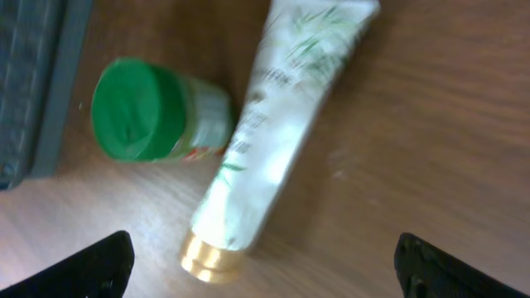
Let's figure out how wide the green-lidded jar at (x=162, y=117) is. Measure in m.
0.059 meters
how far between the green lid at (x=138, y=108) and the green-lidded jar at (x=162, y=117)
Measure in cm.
1.9 centimeters
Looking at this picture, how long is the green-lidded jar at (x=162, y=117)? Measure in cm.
9.8 centimeters
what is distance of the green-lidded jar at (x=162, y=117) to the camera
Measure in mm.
161 millimeters
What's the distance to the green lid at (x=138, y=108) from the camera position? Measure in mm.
166 millimeters
